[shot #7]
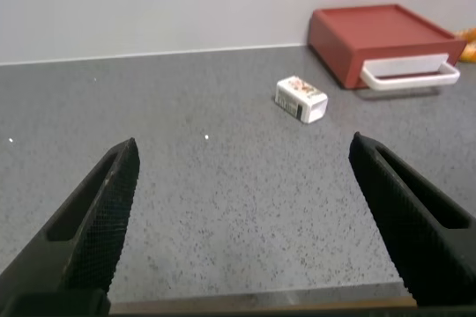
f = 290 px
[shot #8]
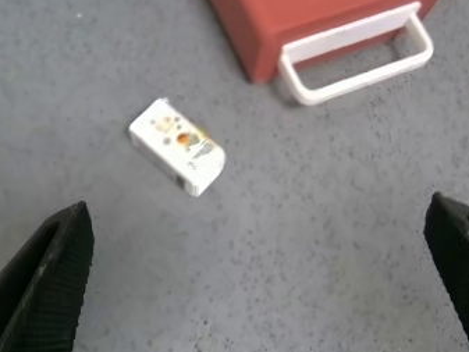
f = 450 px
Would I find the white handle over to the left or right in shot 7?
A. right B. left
A
